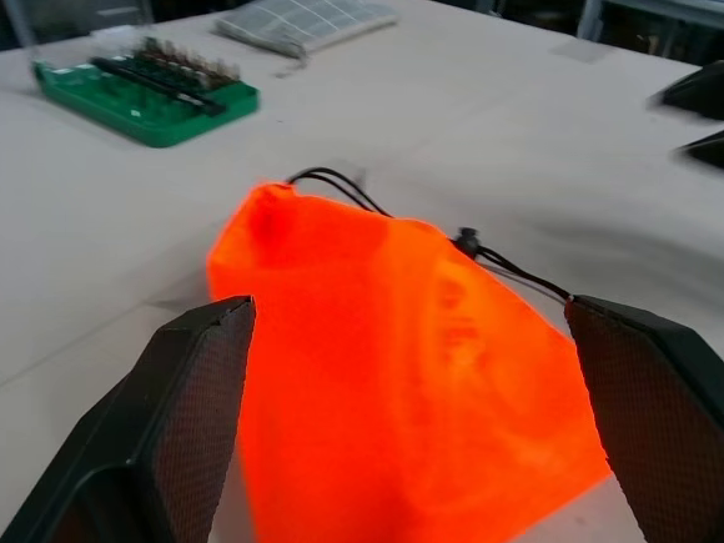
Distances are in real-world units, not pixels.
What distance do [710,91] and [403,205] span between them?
0.162m

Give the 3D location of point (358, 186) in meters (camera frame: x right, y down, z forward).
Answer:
(-0.002, -0.053, 0.309)

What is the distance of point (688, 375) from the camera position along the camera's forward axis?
66 mm

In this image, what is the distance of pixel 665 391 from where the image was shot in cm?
6.9

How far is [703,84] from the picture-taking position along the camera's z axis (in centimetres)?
22.9

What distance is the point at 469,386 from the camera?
15.4 centimetres

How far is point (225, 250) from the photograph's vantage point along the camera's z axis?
188mm

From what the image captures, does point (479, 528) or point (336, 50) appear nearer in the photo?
point (479, 528)

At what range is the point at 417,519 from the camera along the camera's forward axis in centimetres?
12.3

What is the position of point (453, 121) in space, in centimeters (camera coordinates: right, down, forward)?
(7.6, -12.4, 40.7)

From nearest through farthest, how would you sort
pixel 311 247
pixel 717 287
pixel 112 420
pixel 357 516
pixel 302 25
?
pixel 112 420
pixel 357 516
pixel 311 247
pixel 717 287
pixel 302 25

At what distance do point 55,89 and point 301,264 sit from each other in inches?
12.57

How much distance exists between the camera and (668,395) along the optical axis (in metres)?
0.069

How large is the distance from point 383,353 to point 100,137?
296mm

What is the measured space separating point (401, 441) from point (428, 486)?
1.3 centimetres

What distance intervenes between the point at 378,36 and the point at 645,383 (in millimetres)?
590

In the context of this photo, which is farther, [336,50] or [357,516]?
[336,50]

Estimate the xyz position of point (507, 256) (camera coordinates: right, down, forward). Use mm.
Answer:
(78, -8, 264)

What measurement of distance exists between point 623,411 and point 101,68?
1.457 ft

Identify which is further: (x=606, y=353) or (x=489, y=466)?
(x=489, y=466)

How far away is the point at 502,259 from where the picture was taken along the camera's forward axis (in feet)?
0.858

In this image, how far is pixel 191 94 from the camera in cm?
36.8

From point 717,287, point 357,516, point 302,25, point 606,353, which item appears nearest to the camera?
point 606,353
